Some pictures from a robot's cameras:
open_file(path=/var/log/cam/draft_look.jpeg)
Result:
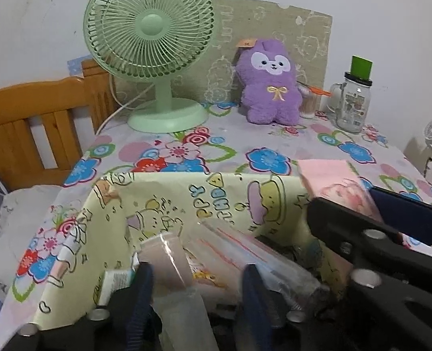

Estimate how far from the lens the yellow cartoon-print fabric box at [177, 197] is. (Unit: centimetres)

18.5 cm.

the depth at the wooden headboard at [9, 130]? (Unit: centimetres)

54.8 cm.

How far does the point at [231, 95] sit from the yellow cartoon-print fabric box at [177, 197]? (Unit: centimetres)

49.8 cm.

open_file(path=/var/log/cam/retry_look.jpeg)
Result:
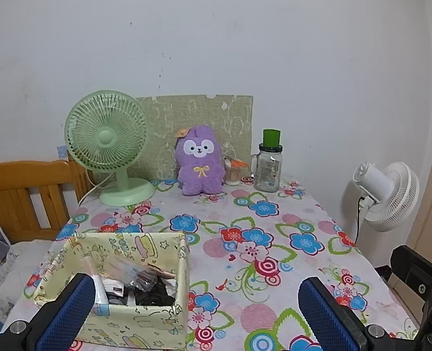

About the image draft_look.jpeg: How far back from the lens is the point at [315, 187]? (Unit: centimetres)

12.1 cm.

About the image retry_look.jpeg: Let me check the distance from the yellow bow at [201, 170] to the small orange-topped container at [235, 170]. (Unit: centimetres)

11.7 cm.

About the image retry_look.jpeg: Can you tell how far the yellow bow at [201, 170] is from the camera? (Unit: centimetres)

70.7 cm.

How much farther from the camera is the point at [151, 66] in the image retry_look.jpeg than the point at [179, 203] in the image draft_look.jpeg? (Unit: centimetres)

51.7 cm.

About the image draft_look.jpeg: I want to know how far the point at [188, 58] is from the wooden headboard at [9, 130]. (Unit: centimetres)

60.4 cm.

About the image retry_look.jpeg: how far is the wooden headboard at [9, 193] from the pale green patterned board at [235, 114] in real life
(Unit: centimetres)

91.9 cm.

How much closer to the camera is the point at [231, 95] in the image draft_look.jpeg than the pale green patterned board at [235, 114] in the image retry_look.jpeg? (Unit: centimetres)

17.7 cm.

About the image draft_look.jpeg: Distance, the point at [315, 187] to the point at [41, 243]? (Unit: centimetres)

28.8 cm.

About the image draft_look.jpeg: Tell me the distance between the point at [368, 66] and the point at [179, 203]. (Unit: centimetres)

54.2 cm.

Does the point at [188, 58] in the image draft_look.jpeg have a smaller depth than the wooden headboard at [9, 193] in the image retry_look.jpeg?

Yes.

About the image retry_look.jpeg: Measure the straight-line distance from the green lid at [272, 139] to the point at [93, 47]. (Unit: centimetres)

63.3 cm.

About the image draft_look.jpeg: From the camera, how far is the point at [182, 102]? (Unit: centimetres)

54.5 cm.

